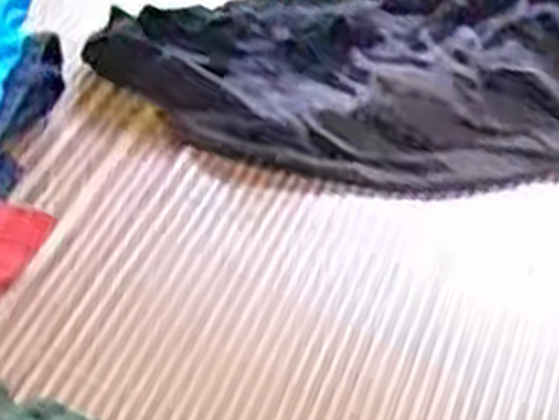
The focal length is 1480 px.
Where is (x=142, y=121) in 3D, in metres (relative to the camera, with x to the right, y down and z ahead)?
(-0.074, -0.048, 0.797)

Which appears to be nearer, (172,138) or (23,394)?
(23,394)

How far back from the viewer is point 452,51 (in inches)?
32.67

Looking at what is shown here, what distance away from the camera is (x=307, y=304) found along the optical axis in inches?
27.41

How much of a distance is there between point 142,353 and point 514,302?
17.4cm

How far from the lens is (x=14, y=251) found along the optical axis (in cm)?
69.0

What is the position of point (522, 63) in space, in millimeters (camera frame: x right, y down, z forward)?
(135, -81, 817)

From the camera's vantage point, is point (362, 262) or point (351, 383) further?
point (362, 262)

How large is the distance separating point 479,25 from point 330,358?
264 millimetres

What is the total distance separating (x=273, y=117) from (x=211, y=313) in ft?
0.437

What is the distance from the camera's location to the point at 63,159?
29.61 inches

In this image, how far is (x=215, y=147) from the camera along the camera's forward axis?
770mm

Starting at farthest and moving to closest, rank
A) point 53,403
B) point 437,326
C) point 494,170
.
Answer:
point 494,170 > point 437,326 > point 53,403

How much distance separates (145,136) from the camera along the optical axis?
0.781 meters

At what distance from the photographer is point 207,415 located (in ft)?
2.078

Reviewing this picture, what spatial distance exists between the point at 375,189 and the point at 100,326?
17.4 cm

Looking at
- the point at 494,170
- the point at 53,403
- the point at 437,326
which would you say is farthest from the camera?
the point at 494,170

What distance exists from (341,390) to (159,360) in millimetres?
81

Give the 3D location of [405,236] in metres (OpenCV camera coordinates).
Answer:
(0.062, 0.013, 0.731)

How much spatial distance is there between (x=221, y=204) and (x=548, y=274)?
164 millimetres

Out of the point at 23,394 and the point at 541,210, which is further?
the point at 541,210

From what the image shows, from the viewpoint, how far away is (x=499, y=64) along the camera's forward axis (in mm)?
816

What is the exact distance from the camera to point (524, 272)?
0.705 metres
